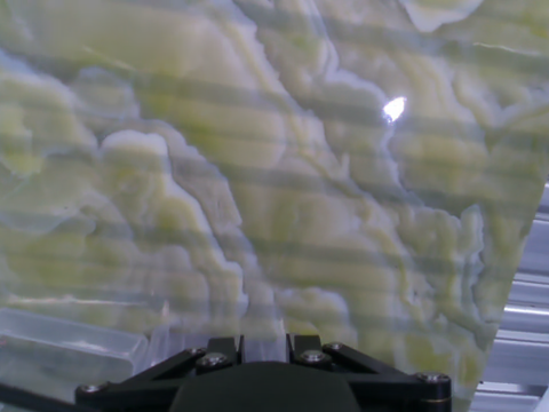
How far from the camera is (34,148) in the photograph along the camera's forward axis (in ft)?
0.844

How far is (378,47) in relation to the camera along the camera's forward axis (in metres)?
0.260

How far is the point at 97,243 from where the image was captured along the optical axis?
27.6 cm

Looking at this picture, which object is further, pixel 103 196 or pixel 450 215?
pixel 450 215

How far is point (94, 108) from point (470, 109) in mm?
194

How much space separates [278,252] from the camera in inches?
11.36

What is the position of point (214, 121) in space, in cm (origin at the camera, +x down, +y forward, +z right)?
(-4.3, 26.3, -3.1)

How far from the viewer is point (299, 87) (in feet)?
0.859

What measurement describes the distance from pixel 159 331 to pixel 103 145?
110mm

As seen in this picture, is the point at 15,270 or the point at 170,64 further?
the point at 15,270

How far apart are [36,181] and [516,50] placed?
255mm

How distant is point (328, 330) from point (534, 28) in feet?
0.648

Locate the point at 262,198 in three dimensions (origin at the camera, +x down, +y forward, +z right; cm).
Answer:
(-0.4, 27.8, -0.6)

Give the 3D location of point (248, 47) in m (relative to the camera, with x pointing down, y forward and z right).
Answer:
(-0.078, 0.253, -0.013)

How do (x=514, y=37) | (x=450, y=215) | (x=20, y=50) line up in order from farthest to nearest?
(x=450, y=215), (x=514, y=37), (x=20, y=50)

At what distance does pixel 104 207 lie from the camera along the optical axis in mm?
270

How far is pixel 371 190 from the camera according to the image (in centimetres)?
28.3

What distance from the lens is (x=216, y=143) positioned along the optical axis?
10.47 inches

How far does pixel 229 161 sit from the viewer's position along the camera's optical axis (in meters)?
0.270

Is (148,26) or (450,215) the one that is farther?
(450,215)

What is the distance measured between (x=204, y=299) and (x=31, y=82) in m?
0.143

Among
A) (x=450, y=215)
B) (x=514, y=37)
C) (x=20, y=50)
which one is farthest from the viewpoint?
(x=450, y=215)

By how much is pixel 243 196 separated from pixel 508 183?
149 millimetres
